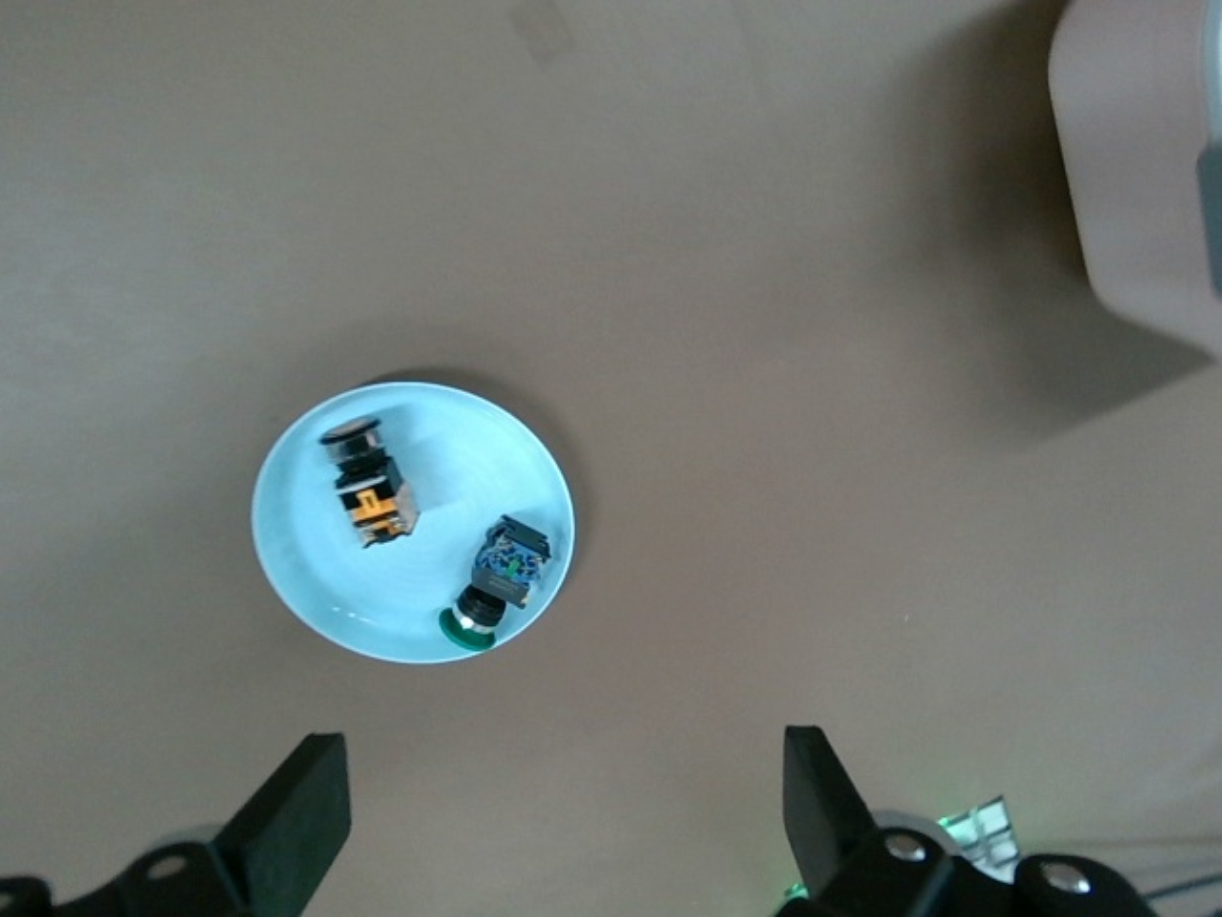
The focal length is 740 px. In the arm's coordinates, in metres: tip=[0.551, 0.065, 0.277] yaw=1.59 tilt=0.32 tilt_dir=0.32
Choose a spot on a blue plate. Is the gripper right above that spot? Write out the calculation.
Blue plate: at (459, 459)
Going straight down, the gripper lands at: (547, 384)
Gap right in the image ~ -0.055 m
Gap up in the image ~ -0.042 m
Image right, in the arm's axes = (cos(yaw), sin(yaw)) = (cos(1.59), sin(1.59)) = (-0.019, 1.000)
Image up, in the arm's axes = (-sin(yaw), cos(yaw)) = (-1.000, -0.019)
Move = gap right * image right + gap up * image up = -0.055 * (-0.019, 1.000) + (-0.042) * (-1.000, -0.019) = (0.043, -0.054) m
Target = tip + move = (0.551, 0.065) + (0.043, -0.054) = (0.594, 0.011) m
Length of the move = sqrt(0.043**2 + (-0.054)**2) = 0.069 m
Lined up (within 0.02 m)? 0.069 >= 0.02, so no
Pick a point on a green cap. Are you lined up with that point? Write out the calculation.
Green cap: at (501, 577)
Going straight down, the gripper lands at: (547, 384)
Gap right in the image ~ -0.034 m
Gap up in the image ~ -0.105 m
Image right, in the arm's axes = (cos(yaw), sin(yaw)) = (cos(1.59), sin(1.59)) = (-0.019, 1.000)
Image up, in the arm's axes = (-sin(yaw), cos(yaw)) = (-1.000, -0.019)
Move = gap right * image right + gap up * image up = -0.034 * (-0.019, 1.000) + (-0.105) * (-1.000, -0.019) = (0.106, -0.032) m
Target = tip + move = (0.551, 0.065) + (0.106, -0.032) = (0.657, 0.033) m
Length of the move = sqrt(0.106**2 + (-0.032)**2) = 0.111 m
Lined up (within 0.02 m)? 0.111 >= 0.02, so no
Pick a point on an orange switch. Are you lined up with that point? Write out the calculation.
Orange switch: at (367, 490)
Going straight down, the gripper lands at: (547, 384)
Gap right in the image ~ -0.101 m
Gap up in the image ~ -0.043 m
Image right, in the arm's axes = (cos(yaw), sin(yaw)) = (cos(1.59), sin(1.59)) = (-0.019, 1.000)
Image up, in the arm's axes = (-sin(yaw), cos(yaw)) = (-1.000, -0.019)
Move = gap right * image right + gap up * image up = -0.101 * (-0.019, 1.000) + (-0.043) * (-1.000, -0.019) = (0.045, -0.100) m
Target = tip + move = (0.551, 0.065) + (0.045, -0.100) = (0.596, -0.035) m
Length of the move = sqrt(0.045**2 + (-0.100)**2) = 0.110 m
Lined up (within 0.02 m)? 0.110 >= 0.02, so no
